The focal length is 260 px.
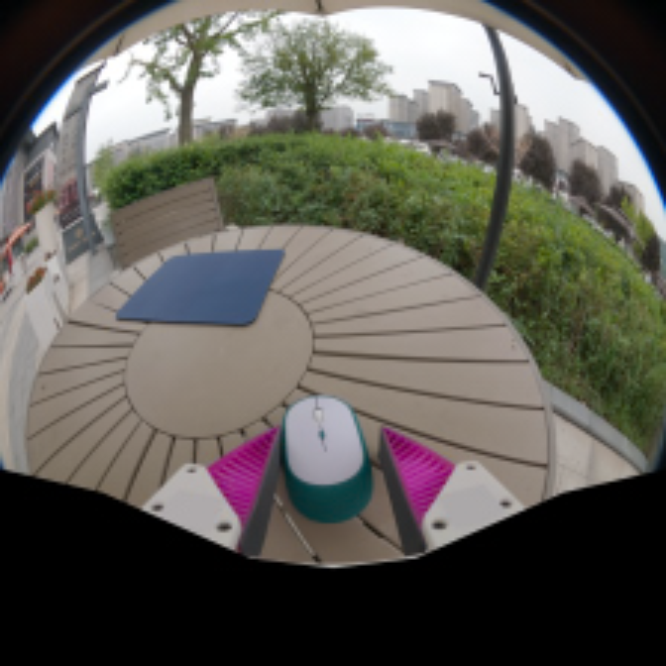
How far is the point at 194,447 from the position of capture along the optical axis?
7.15 inches

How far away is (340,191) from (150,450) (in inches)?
80.15

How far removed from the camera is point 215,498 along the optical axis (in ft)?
0.246

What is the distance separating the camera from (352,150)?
7.375 feet

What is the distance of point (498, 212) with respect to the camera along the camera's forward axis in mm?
584

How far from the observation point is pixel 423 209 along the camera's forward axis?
4.549 feet

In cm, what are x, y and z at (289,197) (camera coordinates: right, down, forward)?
(-39.4, -121.7, 211.6)

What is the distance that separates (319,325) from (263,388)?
0.102 metres

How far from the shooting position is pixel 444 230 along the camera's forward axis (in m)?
1.302

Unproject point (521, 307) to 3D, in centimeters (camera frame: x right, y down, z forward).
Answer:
(106.8, -13.8, 118.4)

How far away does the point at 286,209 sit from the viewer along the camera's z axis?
6.918 ft

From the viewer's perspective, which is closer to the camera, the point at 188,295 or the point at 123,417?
the point at 123,417

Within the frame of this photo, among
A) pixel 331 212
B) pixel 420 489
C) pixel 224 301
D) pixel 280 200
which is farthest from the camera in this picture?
pixel 280 200

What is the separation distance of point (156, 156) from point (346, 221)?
8.684 ft

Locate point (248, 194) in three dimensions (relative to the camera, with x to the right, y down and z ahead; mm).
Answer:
(-827, -1335, 2183)

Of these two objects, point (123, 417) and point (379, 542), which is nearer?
point (379, 542)

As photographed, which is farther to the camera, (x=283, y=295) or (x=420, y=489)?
(x=283, y=295)

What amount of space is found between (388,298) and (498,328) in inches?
6.34

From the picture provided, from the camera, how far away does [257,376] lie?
0.242 metres

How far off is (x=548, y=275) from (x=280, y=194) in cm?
219.1

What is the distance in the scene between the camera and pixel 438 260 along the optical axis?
1379 mm

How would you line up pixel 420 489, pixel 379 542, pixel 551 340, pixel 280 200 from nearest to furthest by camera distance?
1. pixel 420 489
2. pixel 379 542
3. pixel 551 340
4. pixel 280 200

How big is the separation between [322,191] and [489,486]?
2211mm
